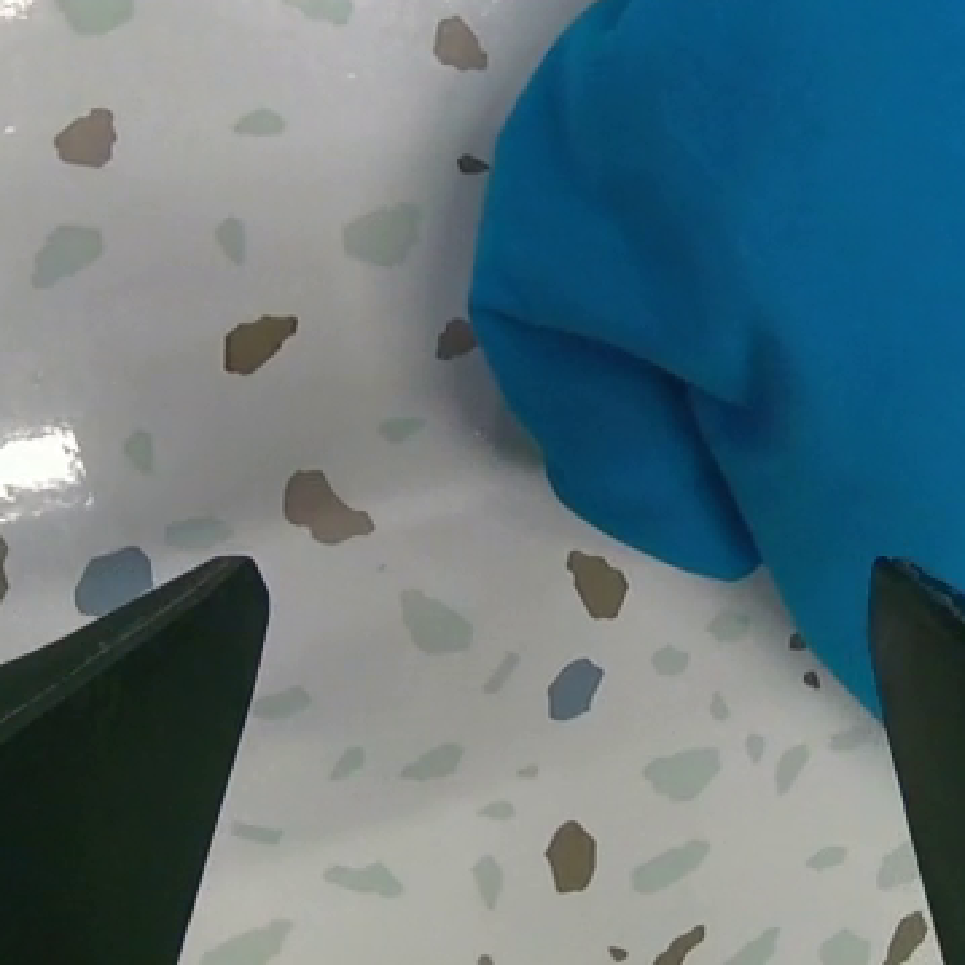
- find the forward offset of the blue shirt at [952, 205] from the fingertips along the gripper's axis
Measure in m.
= 0.063
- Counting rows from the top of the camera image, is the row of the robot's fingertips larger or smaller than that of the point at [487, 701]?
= smaller
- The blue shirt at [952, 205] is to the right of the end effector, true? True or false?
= true
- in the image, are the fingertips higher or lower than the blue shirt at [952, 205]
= lower
